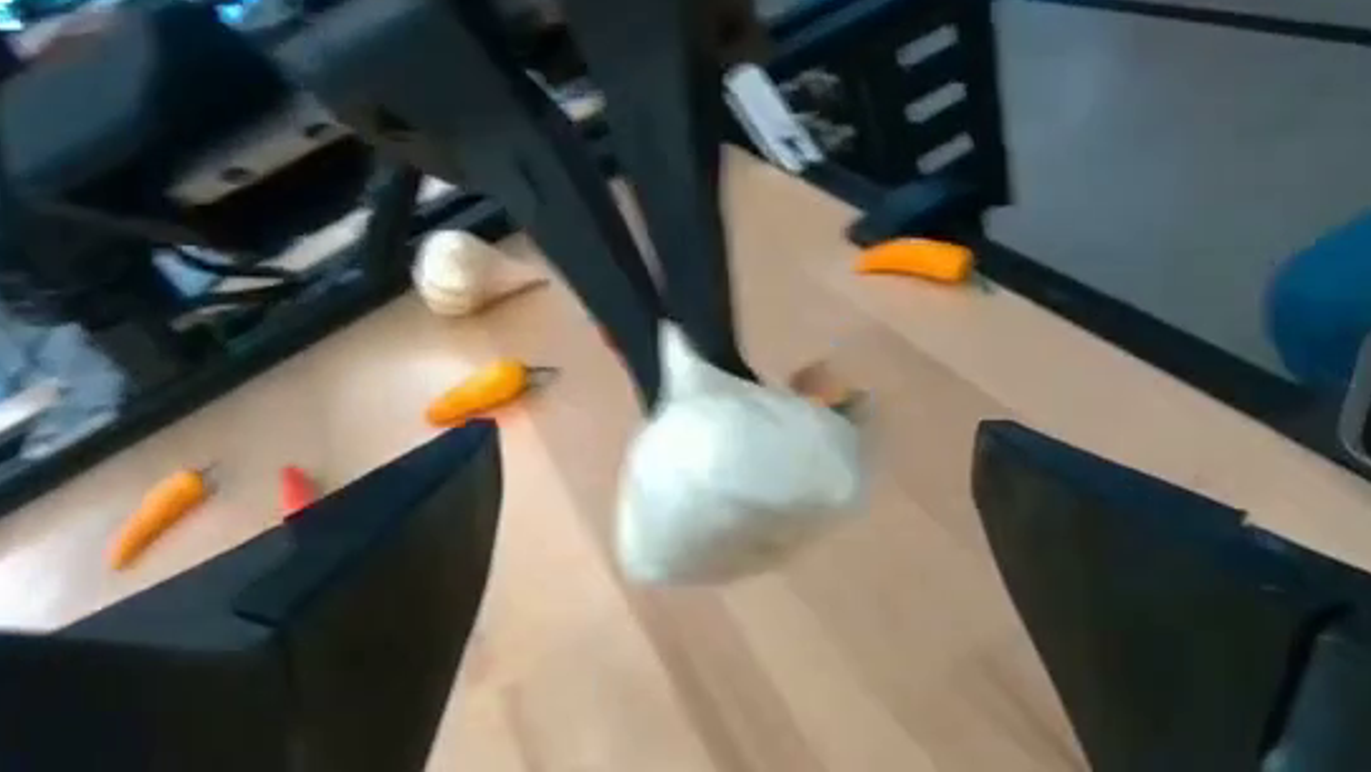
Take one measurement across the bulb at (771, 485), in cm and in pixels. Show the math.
Real size ≈ 3.2 cm
Opposite edges: (627, 446), (851, 507)
Apparent size = √((851 − 627)² + (507 − 446)²) = 232 px
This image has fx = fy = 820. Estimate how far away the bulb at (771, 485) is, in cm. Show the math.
Depth = focal length × real size ÷ apparent size = 820 × 3.2 ÷ 232 = 11.3 cm
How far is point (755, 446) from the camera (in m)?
0.110
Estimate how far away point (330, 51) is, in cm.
12.9
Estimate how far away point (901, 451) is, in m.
0.275
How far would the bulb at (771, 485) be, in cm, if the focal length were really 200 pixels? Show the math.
Depth = focal length × real size ÷ apparent size = 200 × 3.2 ÷ 232 = 2.8 cm
